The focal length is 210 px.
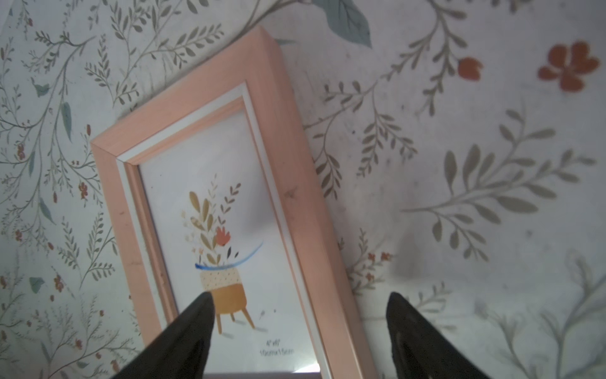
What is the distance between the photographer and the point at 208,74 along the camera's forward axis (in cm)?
11.4

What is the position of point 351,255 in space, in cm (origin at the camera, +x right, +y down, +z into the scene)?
(2.8, 3.5, 11.5)

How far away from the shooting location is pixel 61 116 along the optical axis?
0.19 m

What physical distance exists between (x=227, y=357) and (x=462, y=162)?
17.2 centimetres

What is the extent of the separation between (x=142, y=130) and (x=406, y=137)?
15.5 centimetres

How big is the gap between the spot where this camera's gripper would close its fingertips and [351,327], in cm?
3.2

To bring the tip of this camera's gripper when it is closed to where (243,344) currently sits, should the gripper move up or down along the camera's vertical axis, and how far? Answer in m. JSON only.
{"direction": "down", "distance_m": 0.044}

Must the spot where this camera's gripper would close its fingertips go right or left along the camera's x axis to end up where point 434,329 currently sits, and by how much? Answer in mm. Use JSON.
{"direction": "right", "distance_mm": 45}

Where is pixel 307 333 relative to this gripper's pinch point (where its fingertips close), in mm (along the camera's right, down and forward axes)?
(4, 27, 25)

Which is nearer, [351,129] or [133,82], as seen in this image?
[351,129]

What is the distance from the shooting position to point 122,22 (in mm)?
155

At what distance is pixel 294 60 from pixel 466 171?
0.10 metres

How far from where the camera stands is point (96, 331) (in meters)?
0.20

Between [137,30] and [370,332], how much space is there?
23.9 centimetres

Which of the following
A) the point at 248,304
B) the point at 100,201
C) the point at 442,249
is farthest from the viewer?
the point at 100,201

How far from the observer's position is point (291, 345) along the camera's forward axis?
124mm

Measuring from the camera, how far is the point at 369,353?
0.12 metres

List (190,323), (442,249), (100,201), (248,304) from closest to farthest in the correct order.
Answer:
1. (190,323)
2. (442,249)
3. (248,304)
4. (100,201)

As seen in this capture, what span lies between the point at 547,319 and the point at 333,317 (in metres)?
0.09

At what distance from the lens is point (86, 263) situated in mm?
199

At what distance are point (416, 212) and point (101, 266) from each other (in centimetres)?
25.9

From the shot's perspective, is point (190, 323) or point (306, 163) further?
point (306, 163)

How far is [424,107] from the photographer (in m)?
0.10

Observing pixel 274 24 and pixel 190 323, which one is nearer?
pixel 190 323

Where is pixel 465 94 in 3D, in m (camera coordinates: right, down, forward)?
(0.072, -0.037, 0.091)

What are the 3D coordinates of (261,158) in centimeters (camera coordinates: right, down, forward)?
(-2.0, -1.3, 11.0)

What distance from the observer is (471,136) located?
0.302ft
